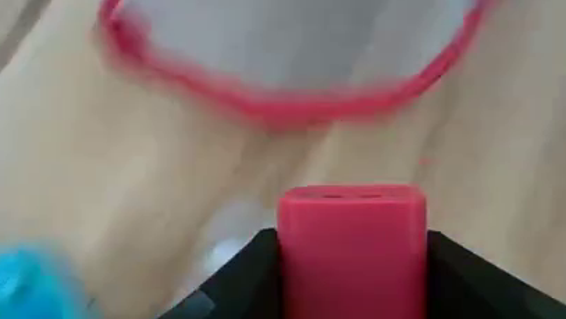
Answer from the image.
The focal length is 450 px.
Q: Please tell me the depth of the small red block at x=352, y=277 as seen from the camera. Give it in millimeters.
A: Roughly 87 millimetres.
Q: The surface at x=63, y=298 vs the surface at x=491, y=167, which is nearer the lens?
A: The surface at x=63, y=298.
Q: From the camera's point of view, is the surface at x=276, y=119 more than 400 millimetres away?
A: Nope.
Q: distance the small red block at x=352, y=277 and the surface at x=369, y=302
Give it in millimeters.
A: Roughly 6 millimetres.
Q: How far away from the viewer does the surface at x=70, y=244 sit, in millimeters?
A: Roughly 227 millimetres.
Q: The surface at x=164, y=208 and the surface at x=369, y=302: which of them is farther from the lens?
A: The surface at x=164, y=208.
